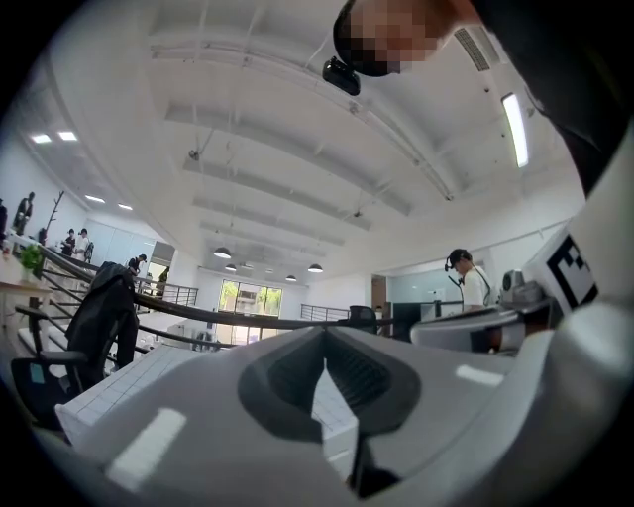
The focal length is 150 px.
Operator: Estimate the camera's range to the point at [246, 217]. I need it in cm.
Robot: 402.5 centimetres
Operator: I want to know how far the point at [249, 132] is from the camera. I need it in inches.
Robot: 74.6 inches
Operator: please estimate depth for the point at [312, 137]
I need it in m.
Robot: 2.096 metres
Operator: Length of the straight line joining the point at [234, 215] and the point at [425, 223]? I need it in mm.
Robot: 5045 millimetres
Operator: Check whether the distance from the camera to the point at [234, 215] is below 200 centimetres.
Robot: No
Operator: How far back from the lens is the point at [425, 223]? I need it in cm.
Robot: 310.2 centimetres
